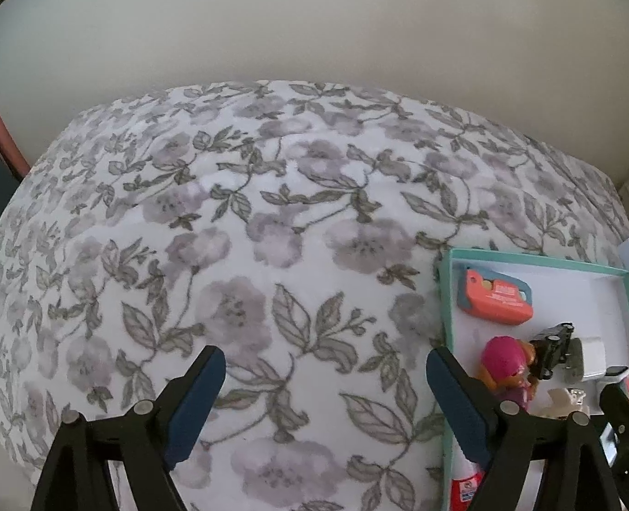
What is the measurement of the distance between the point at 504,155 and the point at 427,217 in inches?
7.72

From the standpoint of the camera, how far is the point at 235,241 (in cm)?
25.4

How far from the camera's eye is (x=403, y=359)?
7.72 inches

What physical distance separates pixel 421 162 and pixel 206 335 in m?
0.287

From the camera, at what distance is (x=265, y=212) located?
0.882 ft

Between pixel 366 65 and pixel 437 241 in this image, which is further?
pixel 366 65

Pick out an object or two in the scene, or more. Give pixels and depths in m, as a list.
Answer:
- floral bedspread (234, 234): 0.258 m

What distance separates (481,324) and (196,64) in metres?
0.618

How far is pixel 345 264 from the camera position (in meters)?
0.237

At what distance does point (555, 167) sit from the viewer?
30.9cm

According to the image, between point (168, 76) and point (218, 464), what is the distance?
2.153ft

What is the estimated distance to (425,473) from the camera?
0.491 feet

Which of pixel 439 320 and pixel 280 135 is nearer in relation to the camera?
pixel 439 320

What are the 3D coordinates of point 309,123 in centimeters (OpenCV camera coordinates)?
(-0.8, -17.3, 34.1)

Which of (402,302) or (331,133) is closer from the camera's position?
(402,302)

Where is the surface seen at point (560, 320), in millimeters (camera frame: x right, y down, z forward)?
(244, 60, 194)

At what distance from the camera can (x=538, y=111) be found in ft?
1.100

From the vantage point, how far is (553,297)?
20.7 cm
